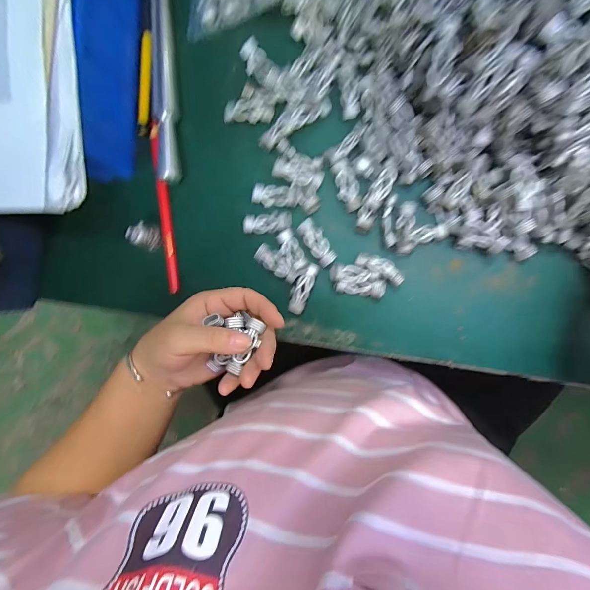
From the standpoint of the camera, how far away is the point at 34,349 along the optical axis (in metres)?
1.289

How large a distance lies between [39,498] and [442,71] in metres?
0.433

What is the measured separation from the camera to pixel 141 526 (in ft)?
0.495

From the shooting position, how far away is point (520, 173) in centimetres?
23.5

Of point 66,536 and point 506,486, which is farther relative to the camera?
point 506,486

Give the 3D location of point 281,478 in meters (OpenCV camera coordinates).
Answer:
(-0.007, 0.108, 0.173)

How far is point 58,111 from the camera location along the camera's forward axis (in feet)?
0.721

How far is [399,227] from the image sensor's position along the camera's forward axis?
278 millimetres

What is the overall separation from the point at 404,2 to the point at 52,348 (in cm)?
156.5

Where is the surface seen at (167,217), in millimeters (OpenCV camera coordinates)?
(-129, -78, 309)

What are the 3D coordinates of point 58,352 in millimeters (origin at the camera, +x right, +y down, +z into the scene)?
(-985, 243, 1272)

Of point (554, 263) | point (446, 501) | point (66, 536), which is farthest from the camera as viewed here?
point (554, 263)

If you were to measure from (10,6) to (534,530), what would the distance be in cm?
46.5

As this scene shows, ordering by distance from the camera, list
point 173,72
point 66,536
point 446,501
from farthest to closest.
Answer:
point 173,72
point 446,501
point 66,536

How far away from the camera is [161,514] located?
0.155m

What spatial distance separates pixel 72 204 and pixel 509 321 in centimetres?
38.0

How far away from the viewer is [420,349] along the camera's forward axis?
11.12 inches

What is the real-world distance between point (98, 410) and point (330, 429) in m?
0.199

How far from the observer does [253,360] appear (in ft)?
0.768

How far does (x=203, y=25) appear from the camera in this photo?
0.945 feet

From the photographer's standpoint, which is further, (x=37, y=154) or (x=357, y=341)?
(x=357, y=341)

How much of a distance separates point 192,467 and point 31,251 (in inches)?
11.44
